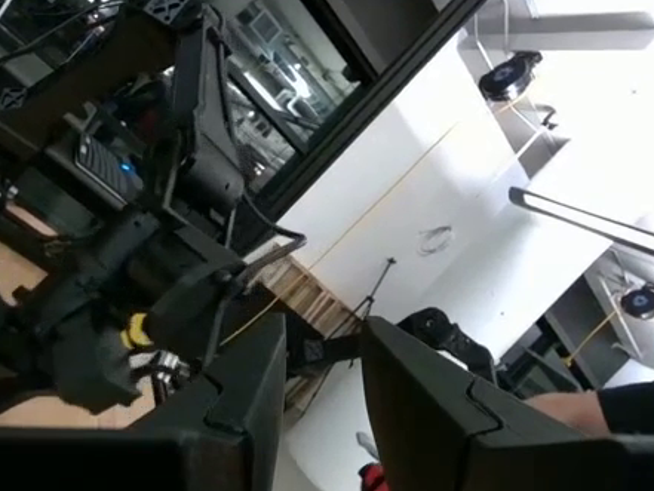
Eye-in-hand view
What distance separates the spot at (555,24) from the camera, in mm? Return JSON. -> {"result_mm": 3056}
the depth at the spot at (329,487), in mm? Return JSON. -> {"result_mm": 3502}
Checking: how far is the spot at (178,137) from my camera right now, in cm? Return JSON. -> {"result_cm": 35.0}
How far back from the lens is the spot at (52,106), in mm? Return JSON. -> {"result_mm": 564}
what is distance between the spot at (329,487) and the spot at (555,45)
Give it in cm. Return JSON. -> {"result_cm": 330.9}
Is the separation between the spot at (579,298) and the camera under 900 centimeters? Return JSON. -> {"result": true}
